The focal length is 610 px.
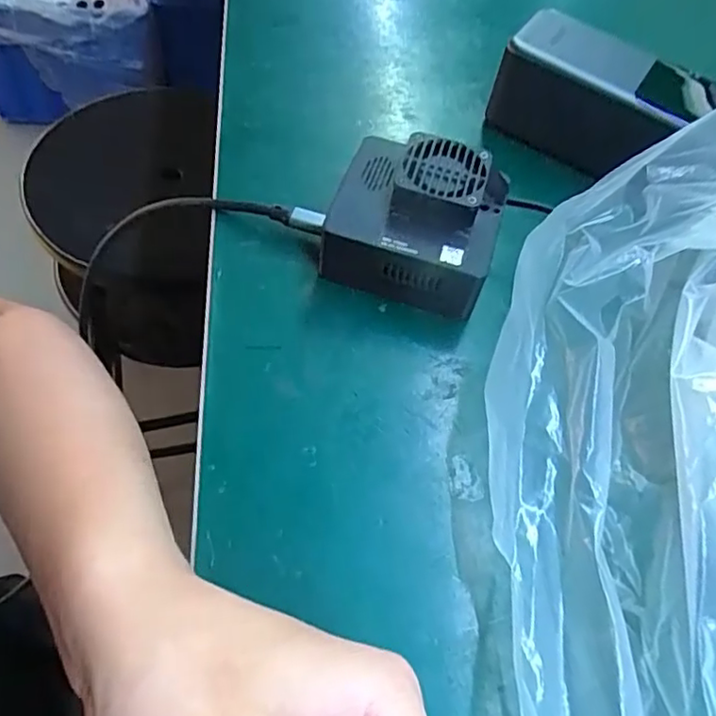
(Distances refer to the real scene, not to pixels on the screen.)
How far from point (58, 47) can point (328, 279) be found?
1446mm

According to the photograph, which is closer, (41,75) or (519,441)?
(519,441)

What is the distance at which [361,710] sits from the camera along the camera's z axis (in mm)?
145

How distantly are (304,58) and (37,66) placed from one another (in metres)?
1.341

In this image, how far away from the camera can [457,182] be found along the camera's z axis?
0.917 ft

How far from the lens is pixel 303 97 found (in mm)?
369

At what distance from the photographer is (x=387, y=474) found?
0.810ft

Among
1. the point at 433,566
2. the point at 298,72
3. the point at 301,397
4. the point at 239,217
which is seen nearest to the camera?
the point at 433,566

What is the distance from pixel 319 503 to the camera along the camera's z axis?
237mm

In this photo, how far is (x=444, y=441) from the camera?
10.18 inches

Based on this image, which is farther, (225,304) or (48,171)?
(48,171)

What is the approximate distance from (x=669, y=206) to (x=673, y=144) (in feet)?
0.144

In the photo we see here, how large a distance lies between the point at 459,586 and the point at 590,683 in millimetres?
53

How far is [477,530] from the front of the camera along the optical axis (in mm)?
237

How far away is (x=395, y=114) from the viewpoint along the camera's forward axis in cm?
37.9

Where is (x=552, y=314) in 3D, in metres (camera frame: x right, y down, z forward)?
(0.083, -0.018, 0.258)

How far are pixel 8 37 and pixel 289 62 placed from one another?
51.88 inches

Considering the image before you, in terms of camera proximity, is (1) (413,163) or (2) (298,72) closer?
(1) (413,163)

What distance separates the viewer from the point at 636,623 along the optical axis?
22.0 cm

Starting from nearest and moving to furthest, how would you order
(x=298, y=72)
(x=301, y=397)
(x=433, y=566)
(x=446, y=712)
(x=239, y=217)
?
(x=446, y=712)
(x=433, y=566)
(x=301, y=397)
(x=239, y=217)
(x=298, y=72)

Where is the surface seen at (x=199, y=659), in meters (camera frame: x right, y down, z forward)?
(-0.038, 0.073, 0.145)

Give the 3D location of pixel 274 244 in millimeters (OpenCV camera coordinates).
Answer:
(-41, -55, 304)

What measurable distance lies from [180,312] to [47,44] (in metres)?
1.050
